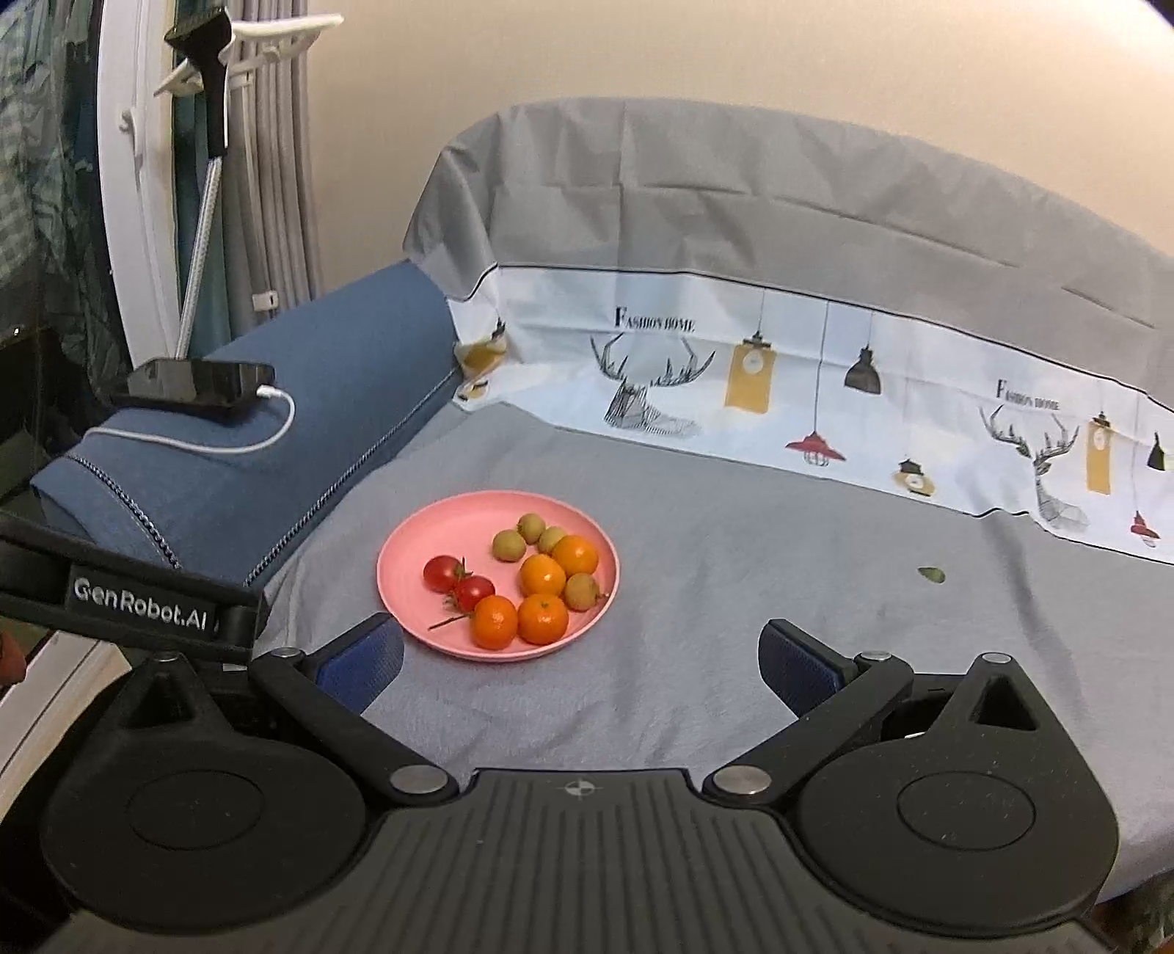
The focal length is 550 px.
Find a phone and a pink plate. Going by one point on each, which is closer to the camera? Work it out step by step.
Phone: at (189, 385), depth ≈ 37.2 cm
Pink plate: at (462, 525), depth ≈ 50.0 cm
Depths: 37.2 < 50.0
Answer: phone
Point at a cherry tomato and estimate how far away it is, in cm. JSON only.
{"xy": [470, 591], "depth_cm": 40.9}
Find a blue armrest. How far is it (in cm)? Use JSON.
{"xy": [365, 362], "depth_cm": 54.1}
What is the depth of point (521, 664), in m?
0.386
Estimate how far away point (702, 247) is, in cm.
69.5
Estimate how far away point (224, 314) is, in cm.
79.6
